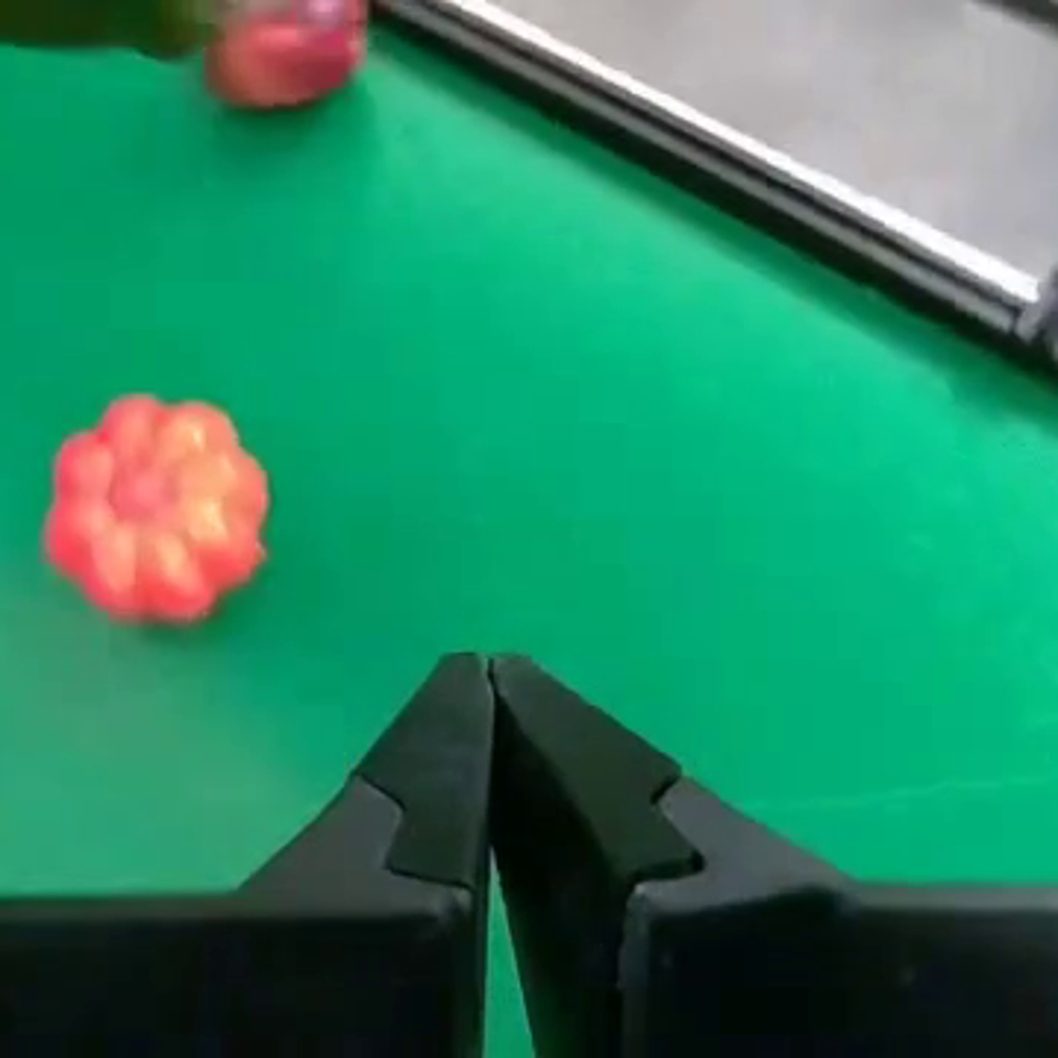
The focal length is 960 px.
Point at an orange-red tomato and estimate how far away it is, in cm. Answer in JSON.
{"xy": [160, 486], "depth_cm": 34.1}
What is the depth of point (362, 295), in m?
0.43
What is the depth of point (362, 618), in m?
0.38
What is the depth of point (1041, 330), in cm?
38.1
